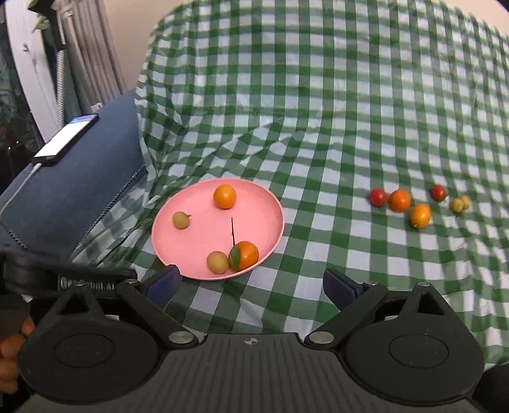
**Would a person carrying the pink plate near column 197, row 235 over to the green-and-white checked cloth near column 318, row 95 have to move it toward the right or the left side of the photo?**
Right.

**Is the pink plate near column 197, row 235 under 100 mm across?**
Nope.

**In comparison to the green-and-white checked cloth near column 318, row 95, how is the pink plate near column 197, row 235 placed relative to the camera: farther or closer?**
Closer.

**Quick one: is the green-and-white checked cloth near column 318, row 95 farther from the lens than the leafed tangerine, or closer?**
Farther.

